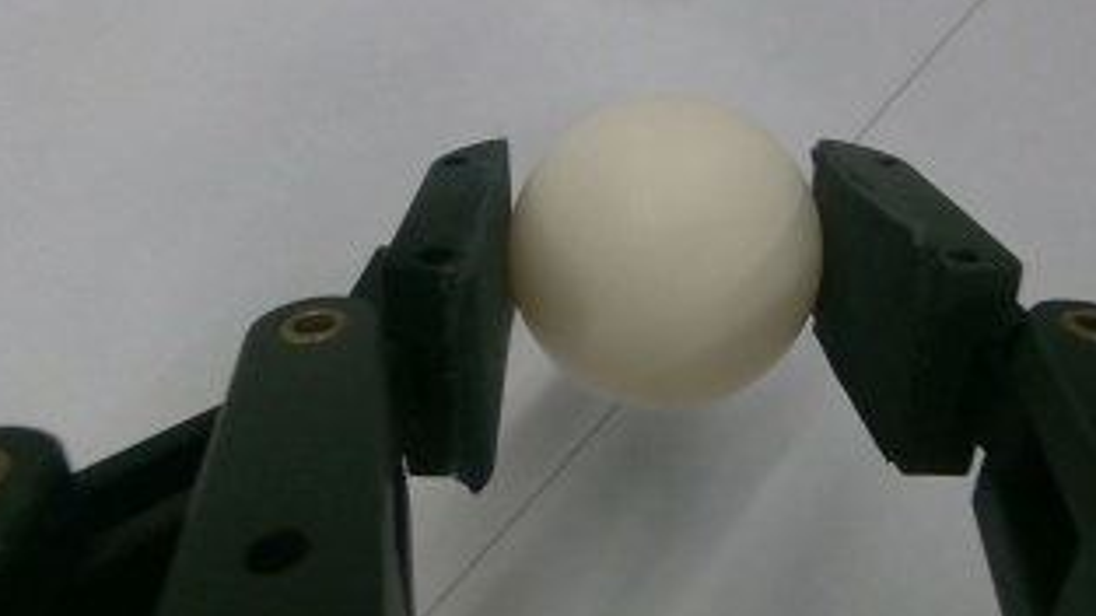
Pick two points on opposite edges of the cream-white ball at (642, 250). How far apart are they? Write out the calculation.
True size ≈ 4.3 cm
Edge pixels: (512, 250), (821, 250)
Size in pixels = 821 − 512 = 309 px
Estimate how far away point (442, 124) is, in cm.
15.9
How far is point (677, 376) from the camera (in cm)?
10.0
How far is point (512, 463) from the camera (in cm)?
13.3
